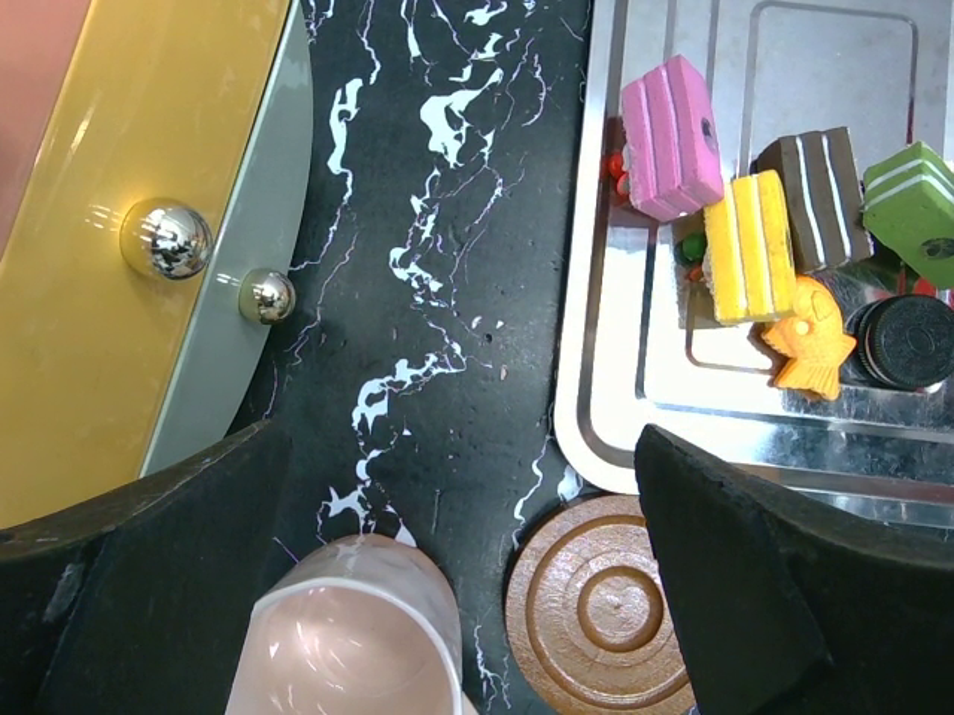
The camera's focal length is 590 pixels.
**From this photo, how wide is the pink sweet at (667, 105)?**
3.9cm.

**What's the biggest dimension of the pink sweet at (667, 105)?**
7.0cm.

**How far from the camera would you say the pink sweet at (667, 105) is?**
26.3cm.

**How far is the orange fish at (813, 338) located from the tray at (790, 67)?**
14.5cm.

